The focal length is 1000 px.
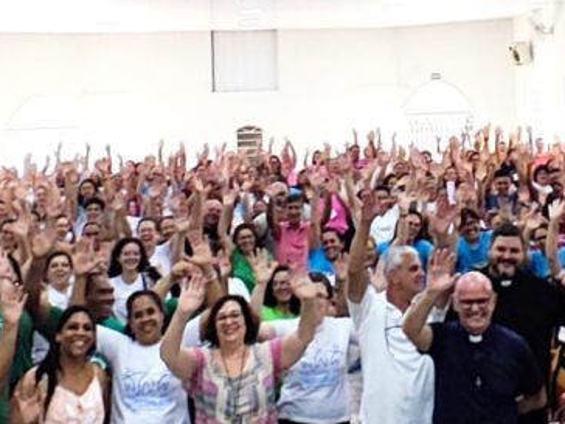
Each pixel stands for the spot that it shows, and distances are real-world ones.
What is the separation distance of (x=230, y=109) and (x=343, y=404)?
14684mm

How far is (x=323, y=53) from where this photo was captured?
60.9 ft

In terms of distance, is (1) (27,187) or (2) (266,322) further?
(1) (27,187)

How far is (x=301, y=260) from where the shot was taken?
6.46 metres

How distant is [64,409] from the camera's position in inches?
142

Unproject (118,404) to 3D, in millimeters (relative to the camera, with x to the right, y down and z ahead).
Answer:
(-611, 727, 3836)

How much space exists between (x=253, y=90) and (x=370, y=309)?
14853 mm

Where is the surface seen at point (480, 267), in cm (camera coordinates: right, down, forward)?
(101, 29, 504)

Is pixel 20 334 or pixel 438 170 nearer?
pixel 20 334

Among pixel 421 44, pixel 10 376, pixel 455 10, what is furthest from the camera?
pixel 421 44

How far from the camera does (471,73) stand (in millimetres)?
18278

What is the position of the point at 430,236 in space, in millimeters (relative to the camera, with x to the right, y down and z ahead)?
(910, 152, 6076)

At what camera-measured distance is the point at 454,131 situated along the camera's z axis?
1866 cm

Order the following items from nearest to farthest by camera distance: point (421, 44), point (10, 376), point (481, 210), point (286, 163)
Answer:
point (10, 376) → point (481, 210) → point (286, 163) → point (421, 44)

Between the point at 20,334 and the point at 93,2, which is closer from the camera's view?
the point at 20,334

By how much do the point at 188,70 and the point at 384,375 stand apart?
15185mm

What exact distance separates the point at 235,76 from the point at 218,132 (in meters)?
1.07

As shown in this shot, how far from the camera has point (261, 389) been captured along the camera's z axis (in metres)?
3.71

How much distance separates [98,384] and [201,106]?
1524cm

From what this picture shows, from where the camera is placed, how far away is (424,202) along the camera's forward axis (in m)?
7.27

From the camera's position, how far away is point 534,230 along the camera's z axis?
217 inches

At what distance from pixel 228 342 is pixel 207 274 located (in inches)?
19.3

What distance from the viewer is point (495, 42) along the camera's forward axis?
18.1m
